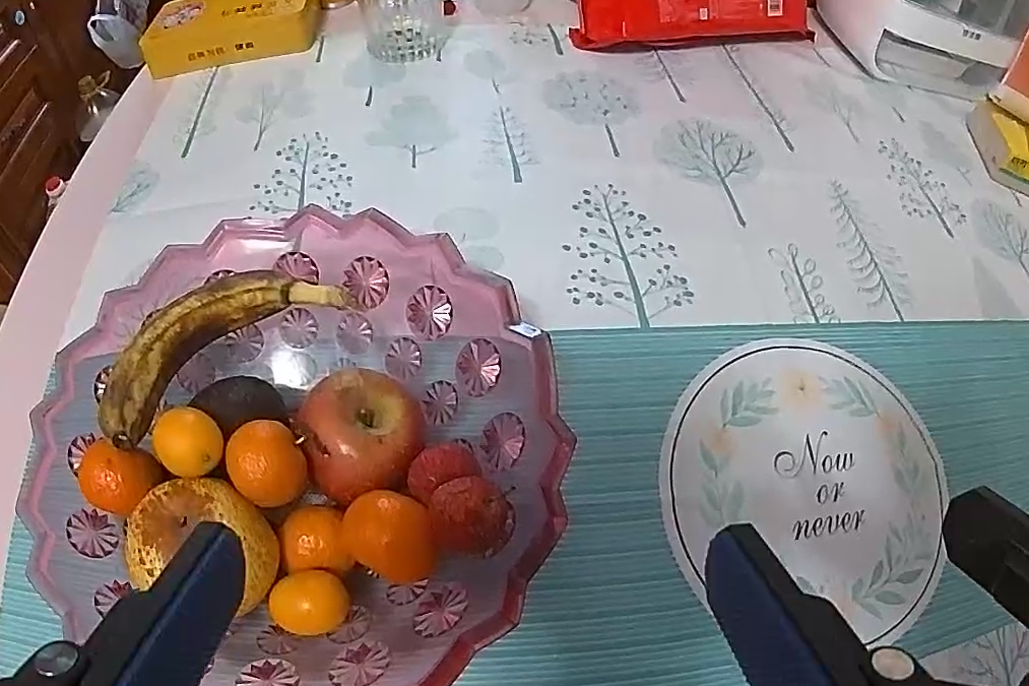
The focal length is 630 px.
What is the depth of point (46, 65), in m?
1.218
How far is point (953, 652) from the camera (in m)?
0.259
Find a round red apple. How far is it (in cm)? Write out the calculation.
Location: (361, 423)
Edge pixels: (342, 370), (381, 488)
Span in the image = √((381 - 342)² + (488 - 370)²) = 124 px
Physical span ≈ 6.0 cm
Depth = focal length × physical span / span in the image = 630 × 6.0 / 124 = 30.5 cm
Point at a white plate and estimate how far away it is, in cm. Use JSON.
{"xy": [789, 436], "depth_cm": 33.9}
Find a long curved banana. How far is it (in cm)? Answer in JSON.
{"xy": [231, 303], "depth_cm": 31.6}
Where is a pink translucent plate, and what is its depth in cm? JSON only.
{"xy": [434, 321], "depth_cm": 33.4}
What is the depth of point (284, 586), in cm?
26.0
